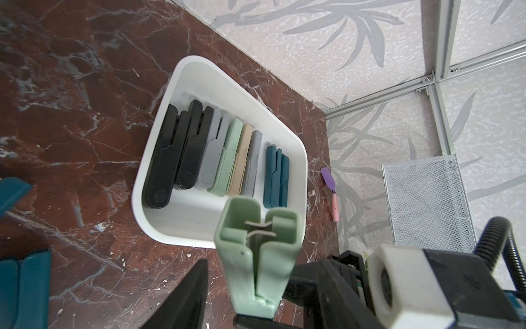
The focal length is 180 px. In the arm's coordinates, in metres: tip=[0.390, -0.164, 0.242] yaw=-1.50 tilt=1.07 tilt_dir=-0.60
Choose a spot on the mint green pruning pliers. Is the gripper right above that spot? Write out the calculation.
Mint green pruning pliers: pixel (256, 257)
Going straight down, the gripper lands at: (262, 267)
Error right in the image ≈ -0.009 m
Error up in the image ≈ 0.007 m
Image right, in the arm's axes = (cos(yaw), sin(yaw)) = (cos(-1.50), sin(-1.50)) = (0.071, -0.997)
Image up, in the arm's axes = (-sin(yaw), cos(yaw)) = (0.997, 0.071)
Move = error right * image right + error up * image up = -0.009 * (0.071, -0.997) + 0.007 * (0.997, 0.071) = (0.006, 0.009) m
Goal = tip + move = (0.390, -0.164) + (0.006, 0.009) = (0.396, -0.155) m
Length of the move = sqrt(0.006^2 + 0.009^2) = 0.011 m
Lined up (within 0.02 m)? 0.011 < 0.02, so yes
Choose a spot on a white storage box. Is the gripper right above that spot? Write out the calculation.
White storage box: pixel (139, 184)
Going straight down, the gripper lands at: (262, 267)
Error right in the image ≈ -0.022 m
Error up in the image ≈ 0.057 m
Image right, in the arm's axes = (cos(yaw), sin(yaw)) = (cos(-1.50), sin(-1.50)) = (0.071, -0.997)
Image up, in the arm's axes = (-sin(yaw), cos(yaw)) = (0.997, 0.071)
Move = error right * image right + error up * image up = -0.022 * (0.071, -0.997) + 0.057 * (0.997, 0.071) = (0.055, 0.026) m
Goal = tip + move = (0.390, -0.164) + (0.055, 0.026) = (0.445, -0.138) m
Length of the move = sqrt(0.055^2 + 0.026^2) = 0.061 m
Lined up (within 0.02 m)? 0.061 >= 0.02, so no
